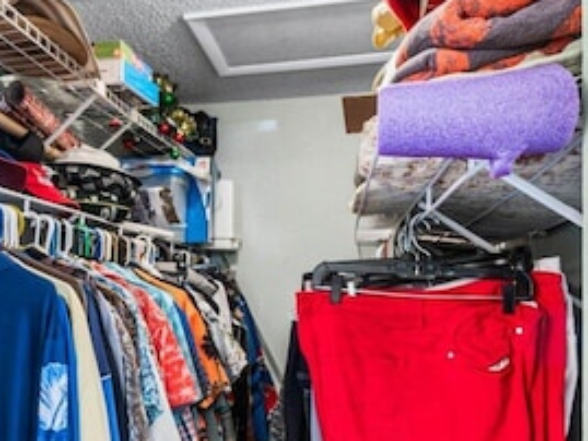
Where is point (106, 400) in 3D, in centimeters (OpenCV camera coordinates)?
(-40, 39, 136)

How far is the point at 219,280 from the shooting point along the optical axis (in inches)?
116

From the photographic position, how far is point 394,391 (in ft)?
4.01

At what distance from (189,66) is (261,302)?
1.20m

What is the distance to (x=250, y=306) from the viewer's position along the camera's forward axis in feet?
10.8

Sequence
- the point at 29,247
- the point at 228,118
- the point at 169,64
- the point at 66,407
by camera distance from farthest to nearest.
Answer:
1. the point at 228,118
2. the point at 169,64
3. the point at 29,247
4. the point at 66,407

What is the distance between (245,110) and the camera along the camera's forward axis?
3.38 metres

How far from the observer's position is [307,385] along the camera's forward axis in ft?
4.53

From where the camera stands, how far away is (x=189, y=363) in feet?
6.29

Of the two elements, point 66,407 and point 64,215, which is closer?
point 66,407

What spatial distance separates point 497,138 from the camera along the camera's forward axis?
2.52ft

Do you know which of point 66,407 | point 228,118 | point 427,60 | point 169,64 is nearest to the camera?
point 427,60

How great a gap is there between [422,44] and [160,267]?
169 centimetres

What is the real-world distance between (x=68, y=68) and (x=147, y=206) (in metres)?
0.90

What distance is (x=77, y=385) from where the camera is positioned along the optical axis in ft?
4.25

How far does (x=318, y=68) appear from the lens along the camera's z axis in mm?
2889

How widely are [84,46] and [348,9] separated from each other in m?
0.94

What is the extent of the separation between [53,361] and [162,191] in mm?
1495

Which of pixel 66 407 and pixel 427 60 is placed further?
pixel 66 407

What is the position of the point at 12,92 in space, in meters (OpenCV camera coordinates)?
(-0.75, -0.34, 1.71)

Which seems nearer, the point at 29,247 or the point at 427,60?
the point at 427,60

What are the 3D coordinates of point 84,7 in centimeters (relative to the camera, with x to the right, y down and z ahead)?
(-68, -68, 214)

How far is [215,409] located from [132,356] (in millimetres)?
762
